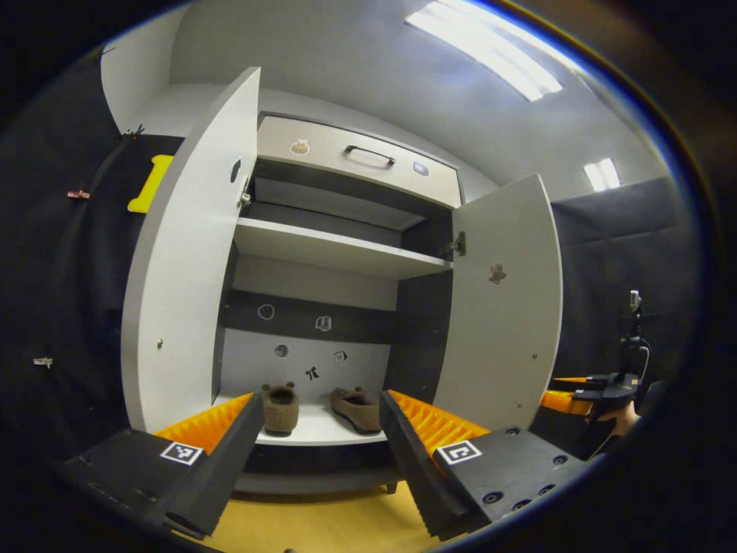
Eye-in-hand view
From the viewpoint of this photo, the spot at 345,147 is 0.48 m away.
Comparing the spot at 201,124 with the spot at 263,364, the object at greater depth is the spot at 263,364.
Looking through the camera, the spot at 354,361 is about 0.70 m away.
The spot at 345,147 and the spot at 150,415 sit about 0.61 m from each other.
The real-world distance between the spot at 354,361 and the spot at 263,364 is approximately 0.27 m.
